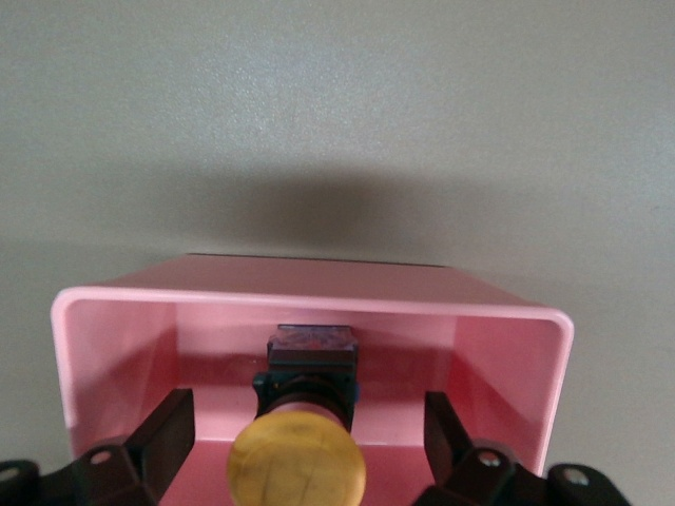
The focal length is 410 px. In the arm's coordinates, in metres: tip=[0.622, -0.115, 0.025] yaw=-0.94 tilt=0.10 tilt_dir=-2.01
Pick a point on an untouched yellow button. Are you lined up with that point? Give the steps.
Untouched yellow button: pixel (297, 463)
Spot straight below the gripper: (313, 369)
Gap right in the image ≈ -0.004 m
Gap up in the image ≈ 0.015 m (as if seen from straight overhead; perspective puts the point's pixel below the landing spot)
Image right, in the arm's axes = (cos(yaw), sin(yaw)) = (cos(-0.94), sin(-0.94)) = (0.590, -0.808)
Image up, in the arm's axes = (-sin(yaw), cos(yaw)) = (0.808, 0.590)
Move = gap right × image right + gap up × image up = -0.004 × (0.590, -0.808) + 0.015 × (0.808, 0.590) = (0.010, 0.012) m
New position = tip + move = (0.622, -0.115) + (0.010, 0.012) = (0.632, -0.103) m
Distance to move = √(0.010² + 0.012²) = 0.016 m
Lined up (within 0.02 m)? 0.016 < 0.02, so yes
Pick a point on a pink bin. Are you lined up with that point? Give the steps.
Pink bin: pixel (516, 358)
Spot straight below the gripper: (313, 369)
Gap right in the image ≈ 0.072 m
Gap up in the image ≈ 0.027 m
Image right, in the arm's axes = (cos(yaw), sin(yaw)) = (cos(-0.94), sin(-0.94)) = (0.590, -0.808)
Image up, in the arm's axes = (-sin(yaw), cos(yaw)) = (0.808, 0.590)
Move = gap right × image right + gap up × image up = 0.072 × (0.590, -0.808) + 0.027 × (0.808, 0.590) = (0.064, -0.042) m
New position = tip + move = (0.622, -0.115) + (0.064, -0.042) = (0.686, -0.157) m
Distance to move = √(0.064² + (-0.042)²) = 0.077 m
Lined up (within 0.02 m)? 0.077 ≥ 0.02, so no
